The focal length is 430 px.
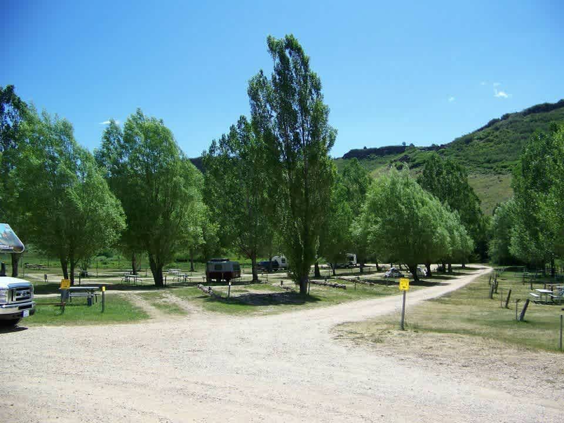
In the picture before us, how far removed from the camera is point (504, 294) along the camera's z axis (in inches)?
1193

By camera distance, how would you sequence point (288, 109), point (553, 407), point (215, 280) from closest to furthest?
point (553, 407) → point (288, 109) → point (215, 280)

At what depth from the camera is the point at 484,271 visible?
2514 inches

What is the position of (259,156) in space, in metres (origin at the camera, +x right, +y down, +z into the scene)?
(-1.39, -3.48, 27.17)

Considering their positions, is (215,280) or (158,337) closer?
(158,337)

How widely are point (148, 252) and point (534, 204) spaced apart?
3740cm

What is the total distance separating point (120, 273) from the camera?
1925 inches

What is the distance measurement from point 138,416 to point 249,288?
24045mm

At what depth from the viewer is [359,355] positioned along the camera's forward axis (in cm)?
1039

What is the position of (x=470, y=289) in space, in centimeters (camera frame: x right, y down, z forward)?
(1487, 619, 3391)

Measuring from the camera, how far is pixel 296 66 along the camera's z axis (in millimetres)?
26750

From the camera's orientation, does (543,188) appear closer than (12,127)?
No

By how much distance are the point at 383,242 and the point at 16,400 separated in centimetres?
3671

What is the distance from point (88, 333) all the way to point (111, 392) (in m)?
6.38

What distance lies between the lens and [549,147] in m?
43.4

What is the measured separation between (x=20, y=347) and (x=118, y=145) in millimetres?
24579

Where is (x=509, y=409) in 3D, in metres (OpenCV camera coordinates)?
(3.52, 3.07, 6.65)

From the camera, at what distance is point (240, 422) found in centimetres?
584

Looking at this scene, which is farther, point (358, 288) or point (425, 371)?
point (358, 288)

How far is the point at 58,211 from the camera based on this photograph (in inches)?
1006

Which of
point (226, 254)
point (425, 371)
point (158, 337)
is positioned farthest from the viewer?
point (226, 254)

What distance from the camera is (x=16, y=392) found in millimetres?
6840

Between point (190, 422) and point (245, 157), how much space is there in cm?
3278
